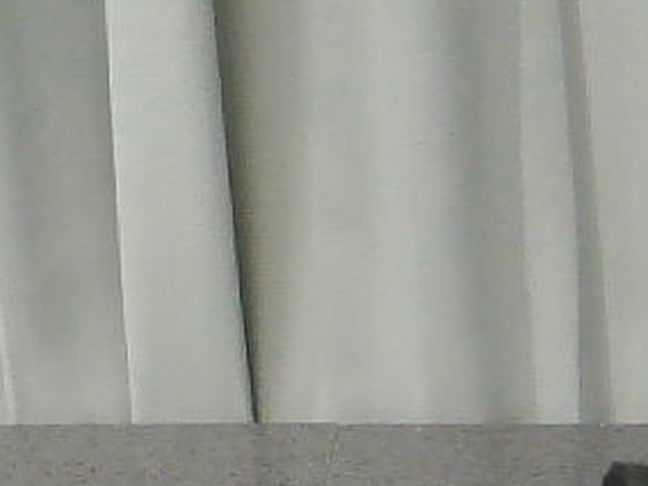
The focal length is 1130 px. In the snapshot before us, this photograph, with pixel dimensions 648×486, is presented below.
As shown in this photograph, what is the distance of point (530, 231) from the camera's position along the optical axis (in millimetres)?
801

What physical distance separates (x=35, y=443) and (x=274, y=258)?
0.224m

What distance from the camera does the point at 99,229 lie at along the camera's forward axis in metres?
0.834

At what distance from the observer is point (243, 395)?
83.9 cm

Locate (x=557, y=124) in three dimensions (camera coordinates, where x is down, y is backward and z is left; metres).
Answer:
(-0.081, -0.784, -0.159)

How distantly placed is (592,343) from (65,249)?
38.8cm

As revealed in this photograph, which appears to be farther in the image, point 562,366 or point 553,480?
point 562,366

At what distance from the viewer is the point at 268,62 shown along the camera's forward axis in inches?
31.48

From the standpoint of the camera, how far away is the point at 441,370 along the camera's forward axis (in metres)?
0.827

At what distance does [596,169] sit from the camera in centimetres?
79.2

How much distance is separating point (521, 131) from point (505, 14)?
7.9 cm

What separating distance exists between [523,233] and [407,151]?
0.100 metres

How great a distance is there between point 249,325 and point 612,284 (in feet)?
0.859

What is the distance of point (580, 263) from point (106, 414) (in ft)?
1.216

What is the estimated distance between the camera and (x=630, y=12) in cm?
75.8

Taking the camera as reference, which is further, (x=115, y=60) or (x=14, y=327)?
(x=14, y=327)

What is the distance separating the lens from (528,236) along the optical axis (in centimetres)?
80.2

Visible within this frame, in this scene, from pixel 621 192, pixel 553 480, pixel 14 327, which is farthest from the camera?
pixel 14 327

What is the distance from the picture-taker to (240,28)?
79.2 centimetres

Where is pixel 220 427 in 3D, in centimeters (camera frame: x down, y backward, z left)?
(13.8, -84.2, 7.7)

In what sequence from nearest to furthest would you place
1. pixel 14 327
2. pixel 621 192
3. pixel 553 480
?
1. pixel 553 480
2. pixel 621 192
3. pixel 14 327

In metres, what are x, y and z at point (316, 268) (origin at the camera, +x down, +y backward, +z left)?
(0.019, -0.830, 0.006)
